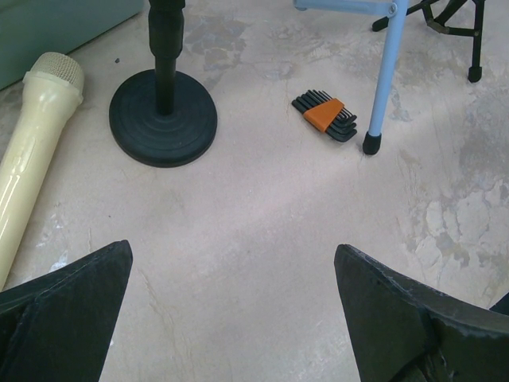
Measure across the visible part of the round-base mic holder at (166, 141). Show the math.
Actual size ≈ 10.6 cm
Opposite edges: (110, 118), (216, 118)
Apparent size = 216 - 110 = 106 px
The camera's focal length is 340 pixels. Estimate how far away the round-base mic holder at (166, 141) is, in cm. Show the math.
Depth = focal length * actual size / apparent size = 340 * 10.6 / 106 = 34.0 cm
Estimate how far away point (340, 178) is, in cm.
39.1
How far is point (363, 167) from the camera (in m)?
0.403
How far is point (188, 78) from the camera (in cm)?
36.9
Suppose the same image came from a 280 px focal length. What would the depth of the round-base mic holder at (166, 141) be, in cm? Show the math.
Depth = focal length * actual size / apparent size = 280 * 10.6 / 106 = 28.0 cm
